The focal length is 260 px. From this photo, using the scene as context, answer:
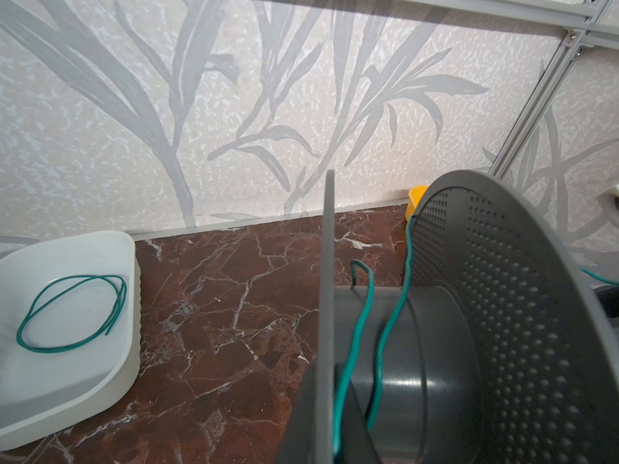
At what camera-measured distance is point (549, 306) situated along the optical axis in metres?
0.068

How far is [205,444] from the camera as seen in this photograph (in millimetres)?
304

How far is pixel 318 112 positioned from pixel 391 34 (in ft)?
0.566

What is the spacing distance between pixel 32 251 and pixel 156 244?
0.152m

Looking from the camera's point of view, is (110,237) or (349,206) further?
(349,206)

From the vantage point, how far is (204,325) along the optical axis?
0.400 m

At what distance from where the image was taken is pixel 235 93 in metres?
0.437

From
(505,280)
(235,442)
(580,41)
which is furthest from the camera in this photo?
(580,41)

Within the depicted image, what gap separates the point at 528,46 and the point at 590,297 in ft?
2.362

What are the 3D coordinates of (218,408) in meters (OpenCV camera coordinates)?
(-0.110, 0.202, 0.328)

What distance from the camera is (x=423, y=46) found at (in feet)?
1.530

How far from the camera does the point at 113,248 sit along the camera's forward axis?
0.435 metres

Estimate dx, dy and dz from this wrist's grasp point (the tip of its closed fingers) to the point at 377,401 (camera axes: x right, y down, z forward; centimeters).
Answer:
(2.0, 1.0, 0.4)

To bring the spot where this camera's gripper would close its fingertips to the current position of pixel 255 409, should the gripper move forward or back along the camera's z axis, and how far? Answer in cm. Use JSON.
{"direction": "forward", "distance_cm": 23.4}

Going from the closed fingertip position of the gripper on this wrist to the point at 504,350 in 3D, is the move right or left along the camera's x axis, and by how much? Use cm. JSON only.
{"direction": "right", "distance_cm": 6.1}

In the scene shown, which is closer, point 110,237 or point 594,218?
point 110,237

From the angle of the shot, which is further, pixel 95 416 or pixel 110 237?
pixel 110 237

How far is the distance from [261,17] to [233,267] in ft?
1.213

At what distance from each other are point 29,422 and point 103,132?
1.151 ft

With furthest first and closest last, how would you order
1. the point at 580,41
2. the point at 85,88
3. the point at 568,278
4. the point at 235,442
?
the point at 580,41
the point at 85,88
the point at 235,442
the point at 568,278

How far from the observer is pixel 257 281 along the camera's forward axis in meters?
0.460

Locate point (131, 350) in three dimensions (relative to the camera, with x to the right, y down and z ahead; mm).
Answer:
(-200, 126, 313)

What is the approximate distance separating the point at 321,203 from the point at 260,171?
167mm

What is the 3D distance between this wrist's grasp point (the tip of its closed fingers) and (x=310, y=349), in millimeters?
309

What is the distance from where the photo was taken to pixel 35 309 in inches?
15.60

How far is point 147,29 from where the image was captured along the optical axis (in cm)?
36.2

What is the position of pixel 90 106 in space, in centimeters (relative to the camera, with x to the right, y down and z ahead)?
(-31.2, -16.9, 39.8)
